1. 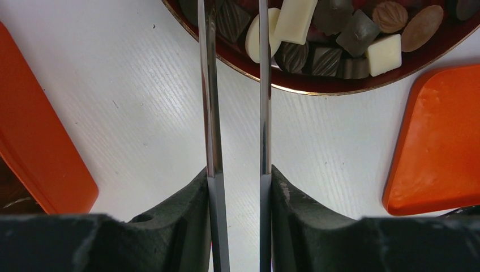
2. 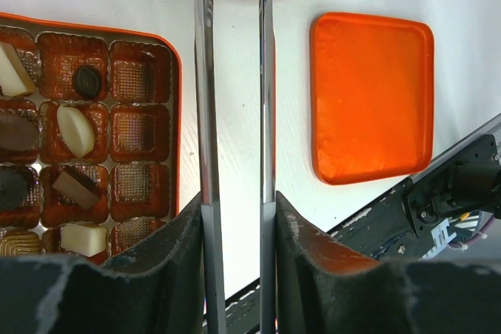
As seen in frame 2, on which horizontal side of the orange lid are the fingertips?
Left
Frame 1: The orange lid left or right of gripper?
Right
